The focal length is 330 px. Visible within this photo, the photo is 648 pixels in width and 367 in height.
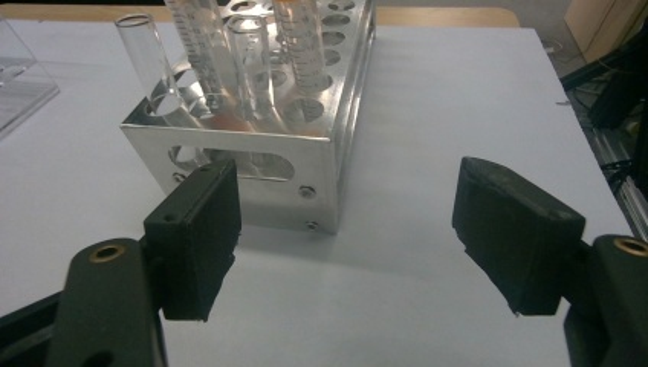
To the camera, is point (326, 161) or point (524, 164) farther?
point (524, 164)

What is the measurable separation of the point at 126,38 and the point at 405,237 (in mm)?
169

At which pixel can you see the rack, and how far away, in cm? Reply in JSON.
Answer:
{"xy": [251, 156], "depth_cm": 16.5}

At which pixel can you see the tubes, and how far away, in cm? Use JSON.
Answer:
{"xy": [213, 48], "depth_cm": 15.2}

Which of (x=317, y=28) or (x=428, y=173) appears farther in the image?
(x=428, y=173)

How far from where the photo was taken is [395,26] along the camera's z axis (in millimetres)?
365

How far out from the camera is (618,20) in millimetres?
1234

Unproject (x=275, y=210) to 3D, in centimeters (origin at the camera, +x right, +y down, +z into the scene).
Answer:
(-2.7, 1.5, 18.5)

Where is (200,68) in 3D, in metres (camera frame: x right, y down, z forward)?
(-0.063, -0.059, 0.169)

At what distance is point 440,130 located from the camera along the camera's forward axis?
248 mm

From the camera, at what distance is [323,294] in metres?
0.171

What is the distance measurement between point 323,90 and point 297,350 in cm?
12.4

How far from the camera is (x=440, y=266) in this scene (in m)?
0.176

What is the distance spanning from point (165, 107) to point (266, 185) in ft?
0.203

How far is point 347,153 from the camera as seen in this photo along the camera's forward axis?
209 millimetres

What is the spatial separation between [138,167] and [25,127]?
0.134 metres

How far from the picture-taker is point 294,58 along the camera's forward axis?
0.490 ft

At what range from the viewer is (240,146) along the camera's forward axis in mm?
151

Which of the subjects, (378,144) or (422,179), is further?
(378,144)
